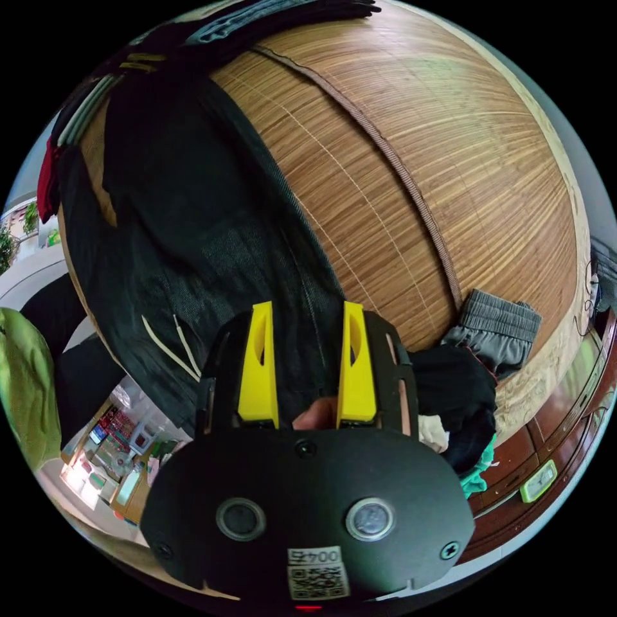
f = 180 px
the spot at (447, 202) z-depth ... 159 millimeters
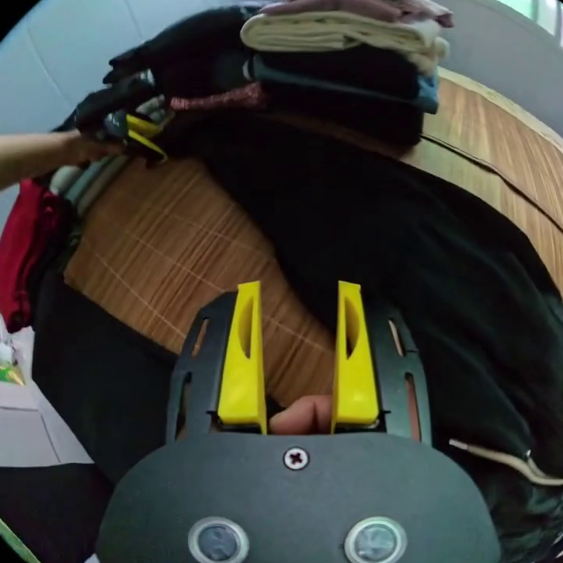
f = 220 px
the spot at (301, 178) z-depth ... 286 millimeters
